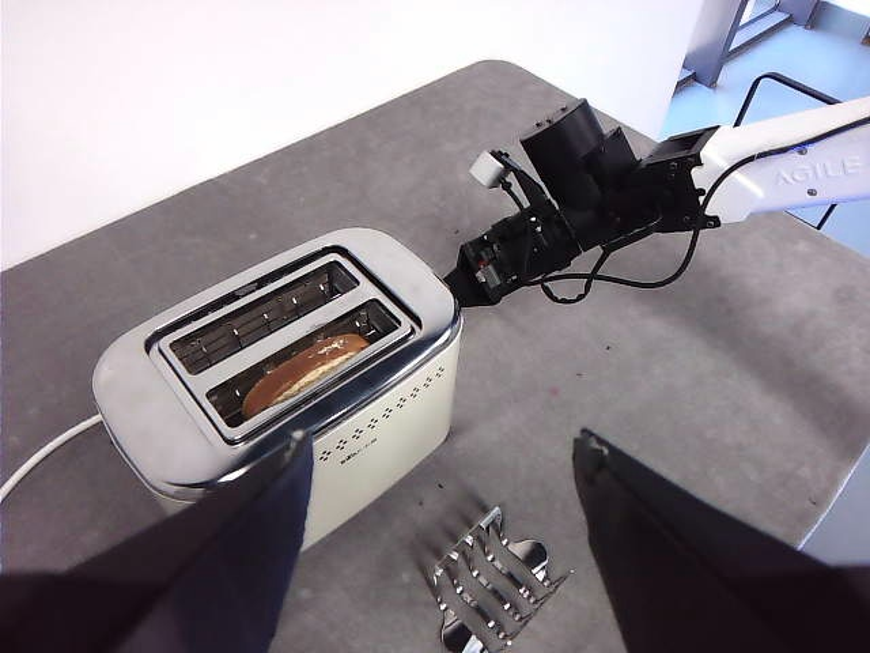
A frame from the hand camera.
Work out how far the gripper fingertips are from the toaster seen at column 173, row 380. Answer in inches. The gap is 13.2 inches.
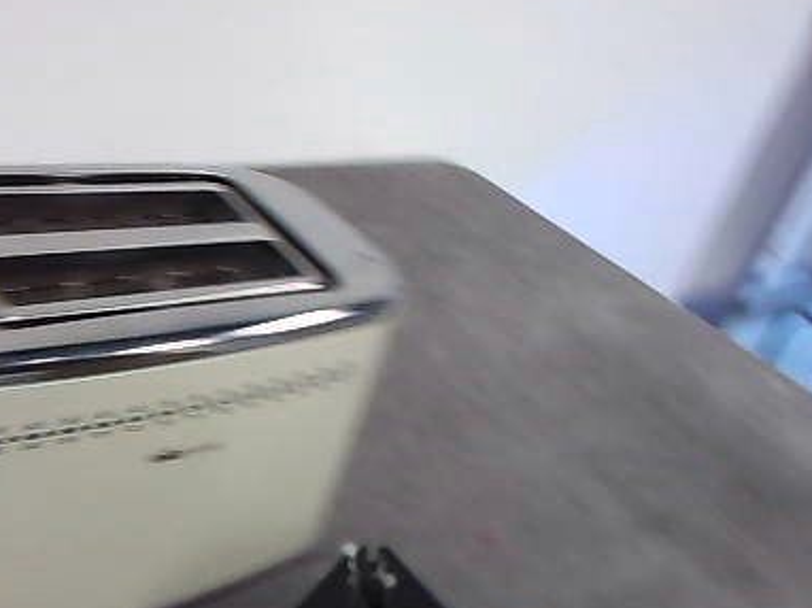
Work out how far the gripper fingertips are from the toaster. Answer in inches. The gap is 9.6 inches.
